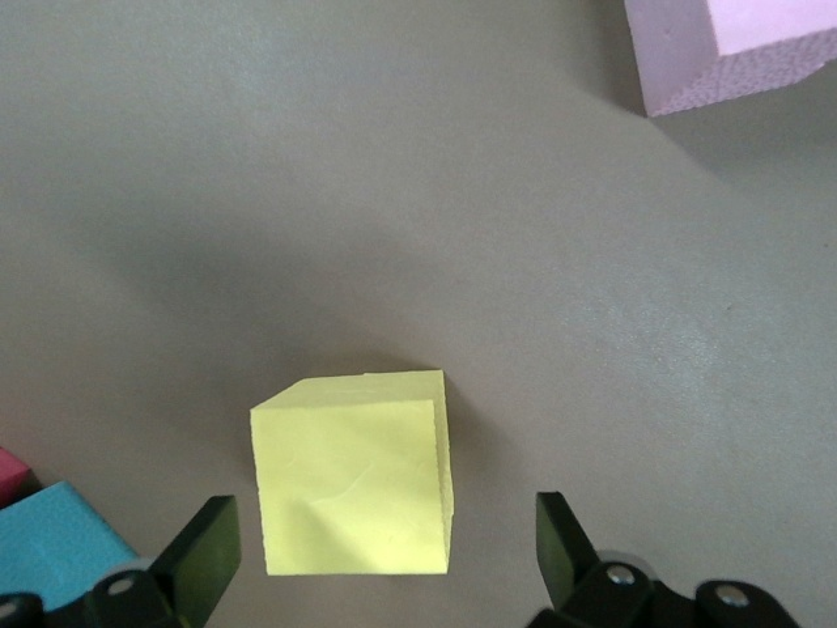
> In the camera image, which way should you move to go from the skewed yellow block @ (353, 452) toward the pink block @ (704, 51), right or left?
right
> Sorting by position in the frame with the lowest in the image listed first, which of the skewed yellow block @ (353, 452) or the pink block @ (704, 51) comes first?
the skewed yellow block
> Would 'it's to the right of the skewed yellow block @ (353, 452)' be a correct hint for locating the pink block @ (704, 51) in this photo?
yes
